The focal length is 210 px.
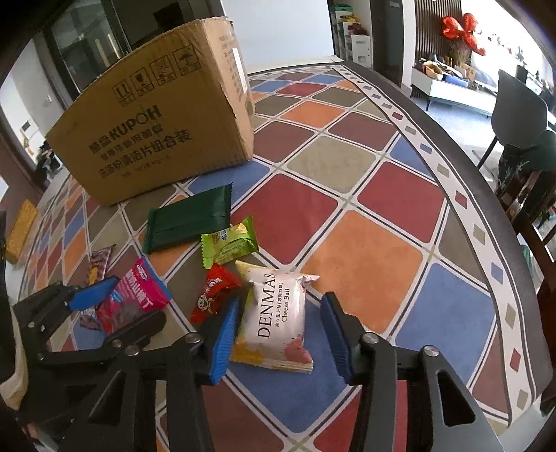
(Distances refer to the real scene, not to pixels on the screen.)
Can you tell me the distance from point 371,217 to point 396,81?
3.008m

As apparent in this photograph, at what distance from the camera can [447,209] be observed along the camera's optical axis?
0.139m

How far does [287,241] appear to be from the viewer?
15.2 centimetres

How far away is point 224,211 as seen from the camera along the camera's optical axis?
0.540 ft

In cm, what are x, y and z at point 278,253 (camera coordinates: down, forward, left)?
(1.0, 14.8, 0.1)

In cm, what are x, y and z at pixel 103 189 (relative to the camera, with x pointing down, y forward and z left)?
(-6.3, 19.6, 22.3)

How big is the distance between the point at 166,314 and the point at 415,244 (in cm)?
18.9

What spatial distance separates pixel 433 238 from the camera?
13.0 cm

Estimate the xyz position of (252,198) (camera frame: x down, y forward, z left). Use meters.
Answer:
(-0.036, 0.180, 0.024)

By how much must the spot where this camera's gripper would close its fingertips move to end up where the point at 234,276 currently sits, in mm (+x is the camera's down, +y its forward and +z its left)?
(-13, 4, 31)

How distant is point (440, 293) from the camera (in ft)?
0.358

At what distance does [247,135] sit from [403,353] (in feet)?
0.685

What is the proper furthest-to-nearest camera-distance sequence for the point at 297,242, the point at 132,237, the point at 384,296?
the point at 132,237
the point at 297,242
the point at 384,296

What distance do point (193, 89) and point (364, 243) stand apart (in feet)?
0.571

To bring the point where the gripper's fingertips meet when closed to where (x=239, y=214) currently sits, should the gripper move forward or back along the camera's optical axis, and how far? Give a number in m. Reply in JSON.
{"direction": "forward", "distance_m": 0.044}

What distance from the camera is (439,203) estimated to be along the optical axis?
144mm

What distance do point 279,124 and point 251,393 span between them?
0.890 ft

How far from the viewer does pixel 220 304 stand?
12.1 centimetres

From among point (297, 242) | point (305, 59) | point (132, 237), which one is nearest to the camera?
point (297, 242)

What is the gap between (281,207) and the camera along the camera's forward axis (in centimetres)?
16.9

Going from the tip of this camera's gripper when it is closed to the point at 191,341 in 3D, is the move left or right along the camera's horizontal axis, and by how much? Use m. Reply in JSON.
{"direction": "left", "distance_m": 0.035}

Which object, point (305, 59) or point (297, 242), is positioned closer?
point (297, 242)

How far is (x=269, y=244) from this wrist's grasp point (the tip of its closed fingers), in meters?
0.042

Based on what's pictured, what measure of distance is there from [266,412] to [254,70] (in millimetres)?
673

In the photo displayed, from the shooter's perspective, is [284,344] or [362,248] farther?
[362,248]

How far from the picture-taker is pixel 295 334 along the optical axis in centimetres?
10.0
